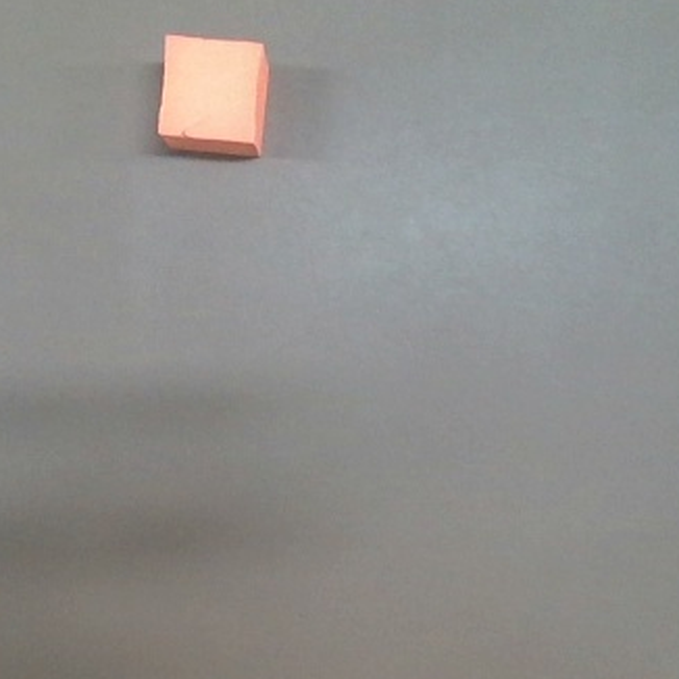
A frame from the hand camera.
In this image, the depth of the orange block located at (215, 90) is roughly 52.3 cm.
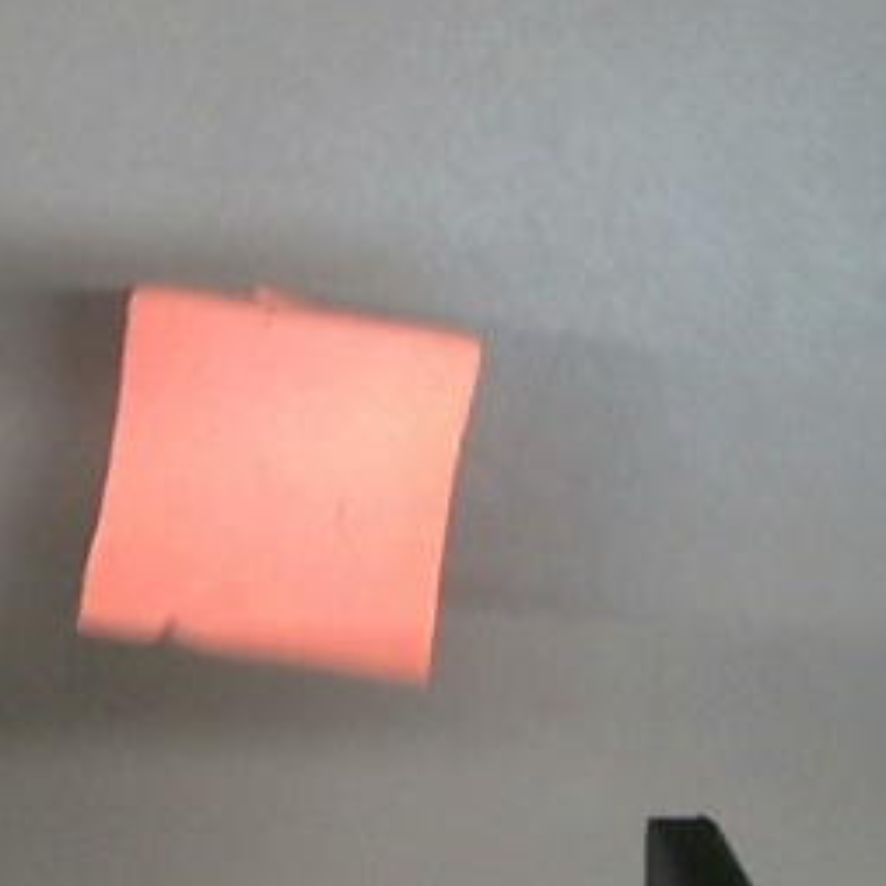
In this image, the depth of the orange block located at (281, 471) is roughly 24.9 cm.
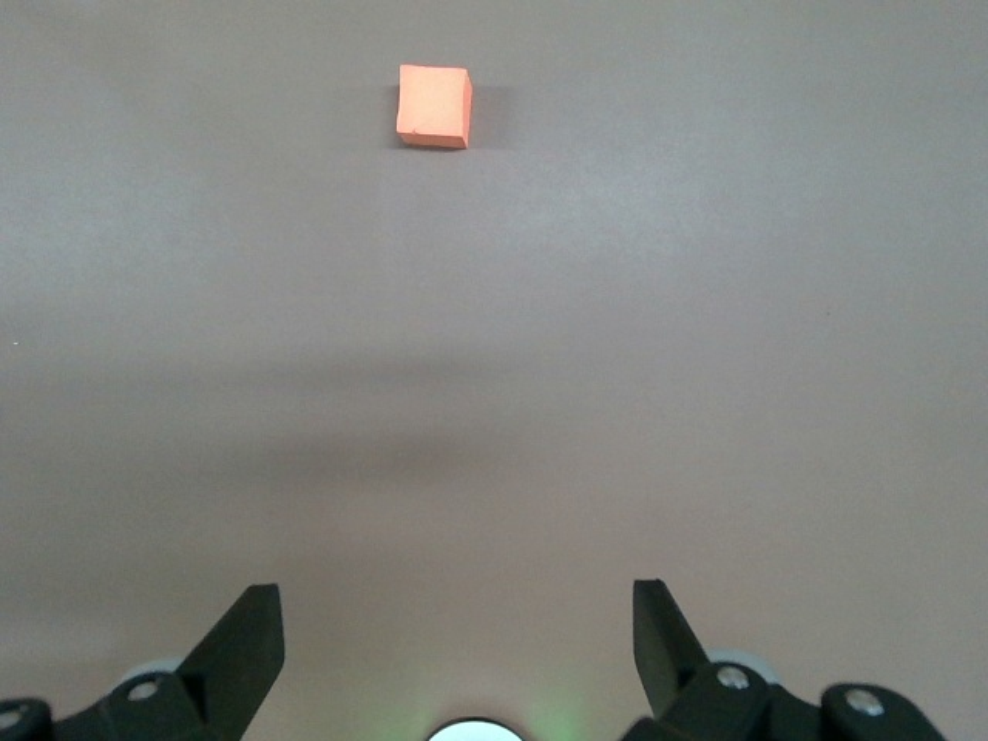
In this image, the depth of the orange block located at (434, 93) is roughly 56.6 cm.
